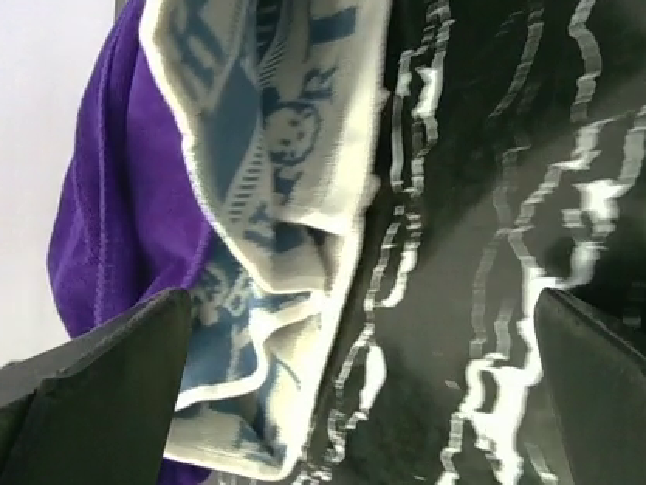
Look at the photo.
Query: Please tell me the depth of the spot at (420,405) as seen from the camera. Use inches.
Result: 7.7 in.
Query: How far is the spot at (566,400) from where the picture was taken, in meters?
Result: 0.125 m.
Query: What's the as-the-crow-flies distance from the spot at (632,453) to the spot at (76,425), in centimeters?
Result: 8.6 cm.
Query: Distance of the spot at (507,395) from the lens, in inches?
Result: 6.5 in.
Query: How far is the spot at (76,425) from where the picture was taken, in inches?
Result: 3.7 in.
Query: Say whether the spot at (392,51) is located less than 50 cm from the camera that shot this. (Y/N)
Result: Y.
